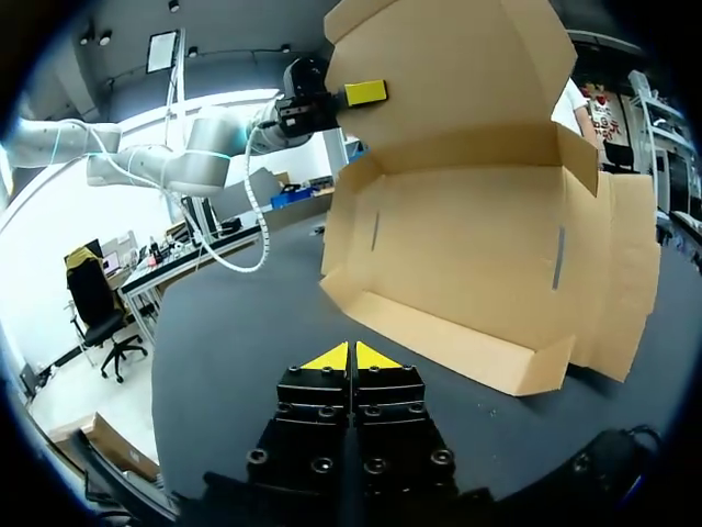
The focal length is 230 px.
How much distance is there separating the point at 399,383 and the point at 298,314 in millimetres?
204

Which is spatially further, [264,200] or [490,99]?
[264,200]

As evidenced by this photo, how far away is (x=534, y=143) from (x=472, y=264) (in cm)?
10.7

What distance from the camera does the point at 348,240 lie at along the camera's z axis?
0.297m

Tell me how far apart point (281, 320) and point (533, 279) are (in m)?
0.254

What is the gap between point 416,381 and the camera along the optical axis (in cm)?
7.6

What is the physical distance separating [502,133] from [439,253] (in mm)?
117

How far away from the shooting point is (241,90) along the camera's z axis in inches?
84.79

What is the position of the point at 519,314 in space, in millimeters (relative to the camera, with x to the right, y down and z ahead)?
(118, 36, 131)

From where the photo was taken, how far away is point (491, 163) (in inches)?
5.82

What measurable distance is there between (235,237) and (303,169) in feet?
8.693

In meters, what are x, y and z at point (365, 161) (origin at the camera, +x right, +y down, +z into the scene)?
(0.015, -0.121, 0.257)

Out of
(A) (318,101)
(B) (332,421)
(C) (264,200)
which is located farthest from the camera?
(C) (264,200)

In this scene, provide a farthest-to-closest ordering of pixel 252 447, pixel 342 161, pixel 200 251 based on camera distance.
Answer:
pixel 342 161 > pixel 200 251 > pixel 252 447

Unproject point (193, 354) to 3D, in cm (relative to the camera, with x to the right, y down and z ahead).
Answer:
(-18.8, 10.6, 20.9)

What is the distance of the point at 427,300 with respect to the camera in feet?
0.669

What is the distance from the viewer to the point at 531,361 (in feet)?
0.375

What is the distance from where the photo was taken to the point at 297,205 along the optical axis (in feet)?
6.104

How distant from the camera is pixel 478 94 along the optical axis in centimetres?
11.4

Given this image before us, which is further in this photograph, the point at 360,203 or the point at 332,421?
the point at 360,203

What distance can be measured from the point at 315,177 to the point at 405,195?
374.1 cm

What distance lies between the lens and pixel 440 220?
19.5cm

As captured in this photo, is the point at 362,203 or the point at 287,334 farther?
the point at 362,203
